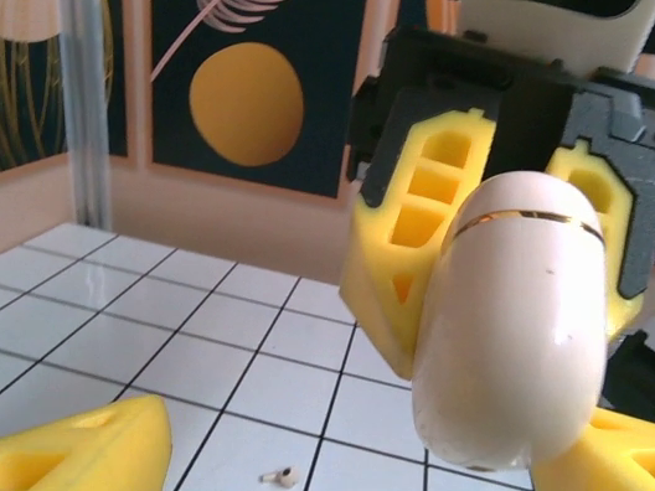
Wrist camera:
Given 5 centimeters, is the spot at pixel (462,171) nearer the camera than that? no
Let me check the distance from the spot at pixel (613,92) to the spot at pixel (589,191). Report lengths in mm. 31 millimeters
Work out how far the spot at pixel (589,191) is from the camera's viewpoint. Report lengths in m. 0.117 meters
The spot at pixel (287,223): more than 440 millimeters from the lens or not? yes
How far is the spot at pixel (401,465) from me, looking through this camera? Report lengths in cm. 44.7 centimeters
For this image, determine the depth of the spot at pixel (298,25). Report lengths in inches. 26.5 inches
